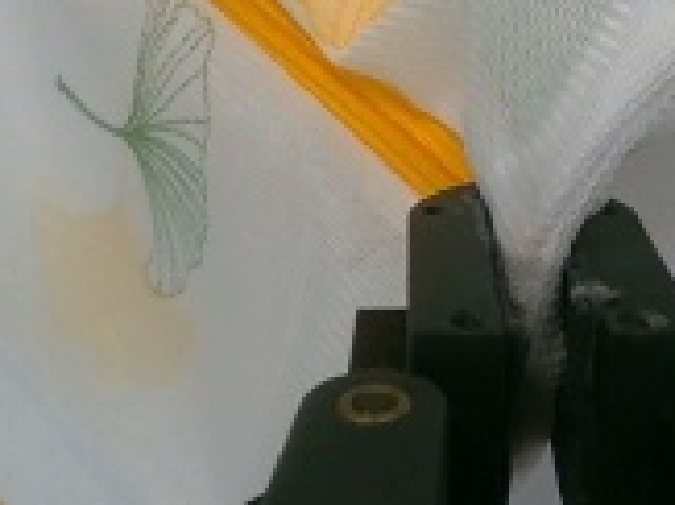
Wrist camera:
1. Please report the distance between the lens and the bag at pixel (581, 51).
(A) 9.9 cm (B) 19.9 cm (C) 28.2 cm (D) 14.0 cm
(A)
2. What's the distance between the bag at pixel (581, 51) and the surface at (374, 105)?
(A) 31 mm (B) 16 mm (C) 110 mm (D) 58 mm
(D)
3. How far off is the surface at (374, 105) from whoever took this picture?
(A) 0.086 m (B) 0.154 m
(B)
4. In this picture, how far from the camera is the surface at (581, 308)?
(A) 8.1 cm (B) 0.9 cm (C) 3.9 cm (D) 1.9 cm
(A)
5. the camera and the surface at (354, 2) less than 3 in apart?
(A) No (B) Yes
(A)
